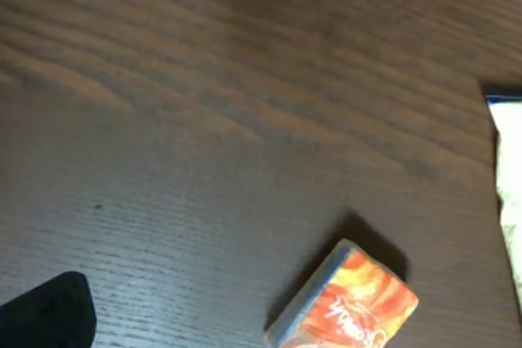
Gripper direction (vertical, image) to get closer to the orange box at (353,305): down.
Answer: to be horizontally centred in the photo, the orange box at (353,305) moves left.
